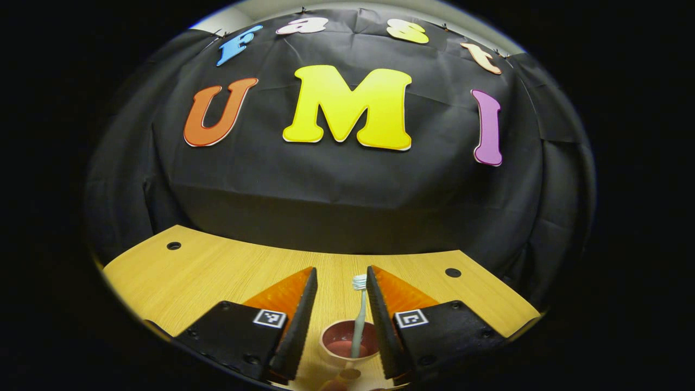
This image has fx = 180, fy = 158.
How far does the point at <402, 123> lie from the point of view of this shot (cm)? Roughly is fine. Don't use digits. Forty-four centimetres
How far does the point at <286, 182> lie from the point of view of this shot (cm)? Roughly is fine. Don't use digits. Forty-five centimetres
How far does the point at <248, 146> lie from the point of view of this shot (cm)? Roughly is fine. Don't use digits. Forty-two centimetres
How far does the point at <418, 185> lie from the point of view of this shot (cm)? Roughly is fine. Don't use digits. Fifty centimetres
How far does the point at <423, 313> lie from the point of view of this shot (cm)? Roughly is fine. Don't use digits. Six centimetres
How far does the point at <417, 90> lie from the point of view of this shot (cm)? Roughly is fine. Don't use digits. Forty-two centimetres
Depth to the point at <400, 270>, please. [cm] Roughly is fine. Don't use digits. Forty-four centimetres
